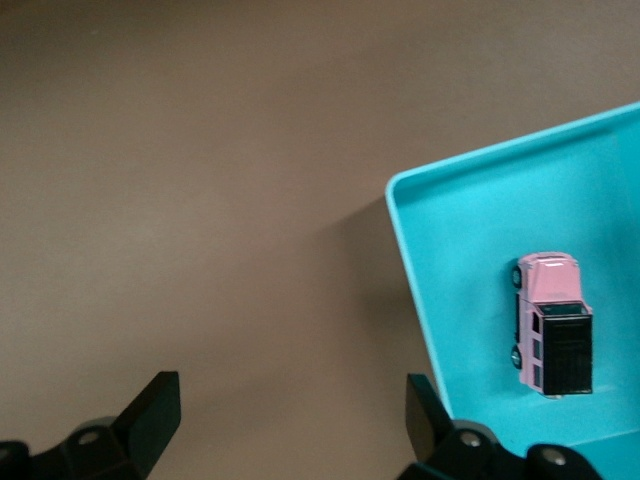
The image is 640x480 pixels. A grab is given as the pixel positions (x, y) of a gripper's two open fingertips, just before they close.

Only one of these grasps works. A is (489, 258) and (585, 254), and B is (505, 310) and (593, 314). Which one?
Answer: B

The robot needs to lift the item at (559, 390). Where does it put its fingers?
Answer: [[499, 327], [596, 319]]

